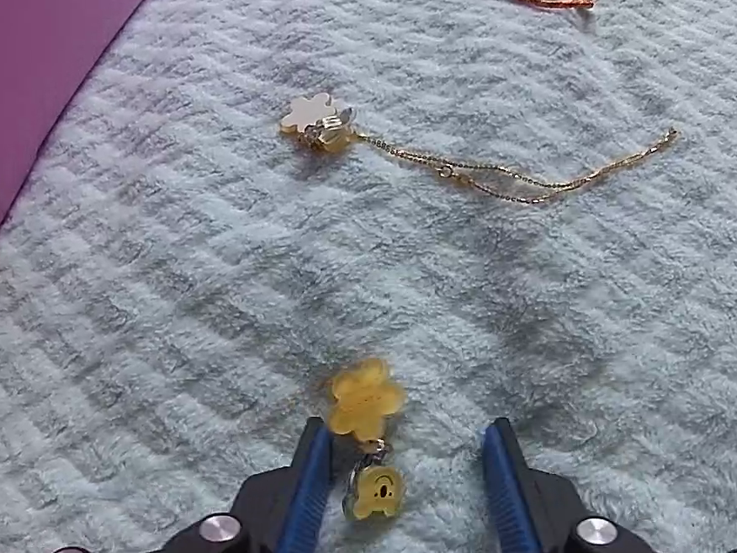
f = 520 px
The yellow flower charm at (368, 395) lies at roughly 0.118 metres from the camera.
